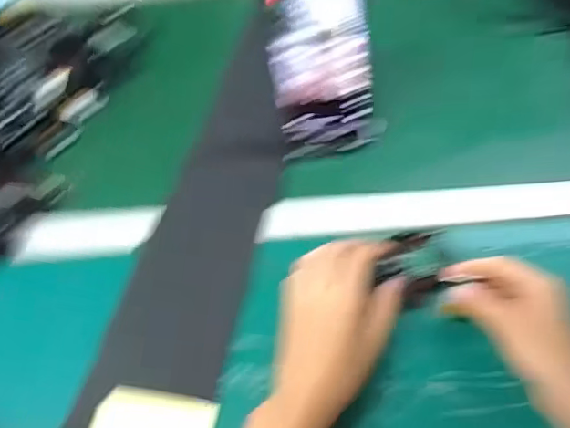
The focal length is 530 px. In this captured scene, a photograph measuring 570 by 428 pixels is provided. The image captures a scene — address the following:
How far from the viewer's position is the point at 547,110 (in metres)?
0.570

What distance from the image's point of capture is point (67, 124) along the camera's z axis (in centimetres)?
61.6

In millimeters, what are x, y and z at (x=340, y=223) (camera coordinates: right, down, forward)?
(55, 9, 507)

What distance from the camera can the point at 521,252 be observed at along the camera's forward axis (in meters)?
0.446

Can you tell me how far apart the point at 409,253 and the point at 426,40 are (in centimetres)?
31.7

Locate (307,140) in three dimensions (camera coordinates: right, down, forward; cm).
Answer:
(2.4, -7.3, 53.3)

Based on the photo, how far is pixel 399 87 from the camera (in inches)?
25.00

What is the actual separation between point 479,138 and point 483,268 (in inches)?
11.21

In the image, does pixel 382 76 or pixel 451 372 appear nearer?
pixel 451 372

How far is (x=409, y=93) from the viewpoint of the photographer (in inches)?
24.92

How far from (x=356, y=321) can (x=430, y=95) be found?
0.369 metres

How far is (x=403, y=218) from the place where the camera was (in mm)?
511

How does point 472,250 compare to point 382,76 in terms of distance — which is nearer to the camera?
point 472,250

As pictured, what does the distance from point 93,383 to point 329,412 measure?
196 millimetres

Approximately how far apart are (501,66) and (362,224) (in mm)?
264

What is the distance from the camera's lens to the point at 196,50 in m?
0.829

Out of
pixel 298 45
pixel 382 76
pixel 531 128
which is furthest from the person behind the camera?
pixel 382 76

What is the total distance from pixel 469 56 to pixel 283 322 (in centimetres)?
41.0

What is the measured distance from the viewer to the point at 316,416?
12.85 inches

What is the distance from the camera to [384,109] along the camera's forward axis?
63.7 cm

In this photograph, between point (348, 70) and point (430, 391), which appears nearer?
point (430, 391)

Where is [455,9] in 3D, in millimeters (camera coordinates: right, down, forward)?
(203, -241, 623)

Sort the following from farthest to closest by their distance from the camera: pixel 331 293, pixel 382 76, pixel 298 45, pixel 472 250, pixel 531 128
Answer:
1. pixel 382 76
2. pixel 531 128
3. pixel 298 45
4. pixel 472 250
5. pixel 331 293
